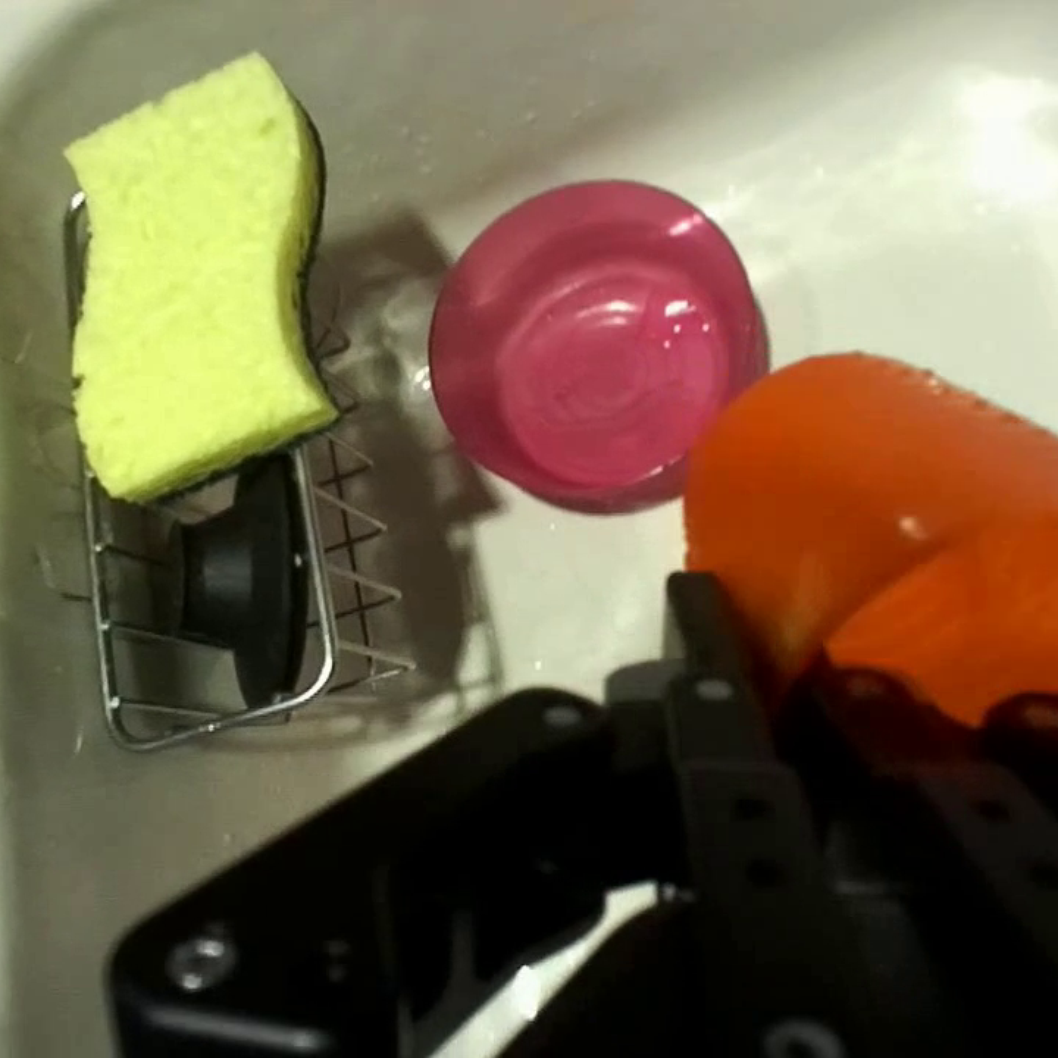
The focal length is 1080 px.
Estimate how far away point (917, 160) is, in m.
0.415
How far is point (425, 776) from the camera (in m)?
0.109
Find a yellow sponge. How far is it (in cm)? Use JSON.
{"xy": [194, 281], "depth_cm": 29.5}
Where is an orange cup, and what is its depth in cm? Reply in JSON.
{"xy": [901, 472], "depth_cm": 14.7}
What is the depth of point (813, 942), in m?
0.078
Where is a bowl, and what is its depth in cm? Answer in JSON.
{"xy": [603, 346], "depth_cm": 43.0}
